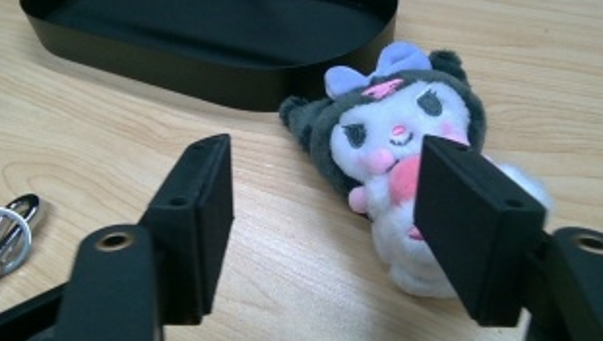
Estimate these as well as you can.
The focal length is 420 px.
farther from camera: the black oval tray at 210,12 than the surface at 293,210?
Yes.
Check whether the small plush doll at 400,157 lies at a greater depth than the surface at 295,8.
No.
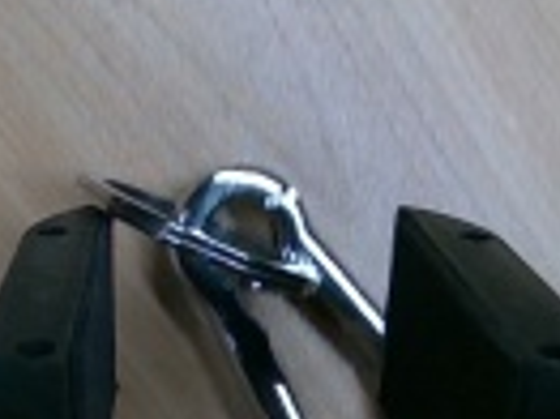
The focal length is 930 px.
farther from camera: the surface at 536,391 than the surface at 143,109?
No.
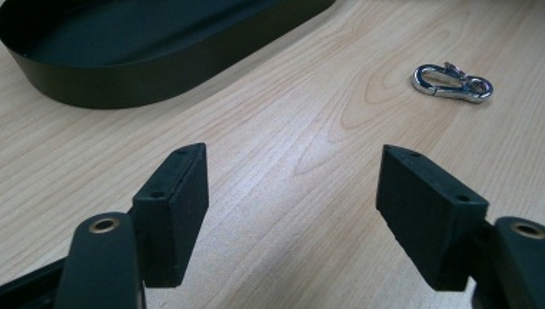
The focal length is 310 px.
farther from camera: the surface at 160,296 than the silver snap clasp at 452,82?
No.
